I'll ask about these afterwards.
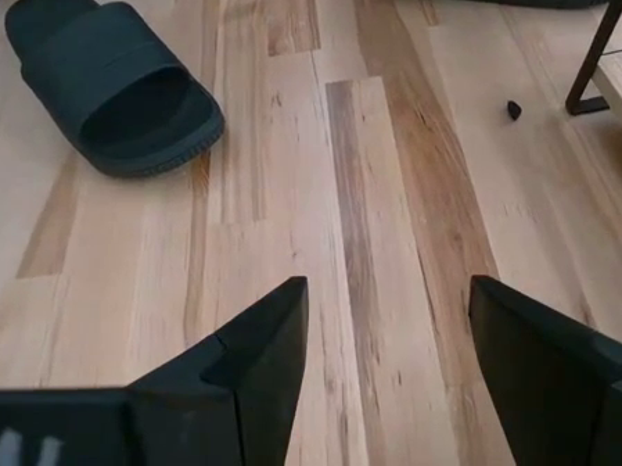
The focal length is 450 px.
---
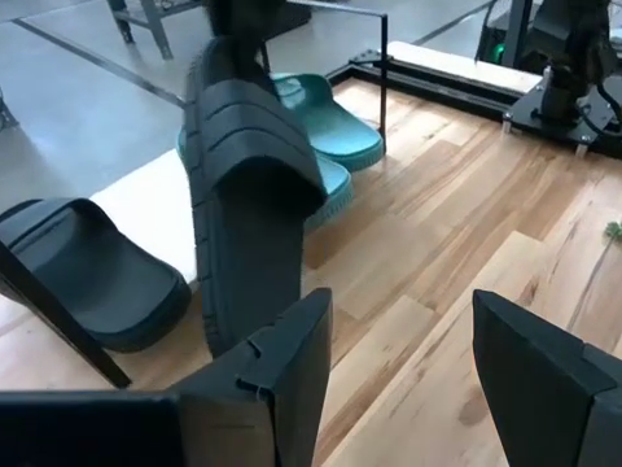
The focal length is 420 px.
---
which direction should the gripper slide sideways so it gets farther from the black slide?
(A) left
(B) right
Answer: (B)
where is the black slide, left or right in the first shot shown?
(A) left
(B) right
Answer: (A)
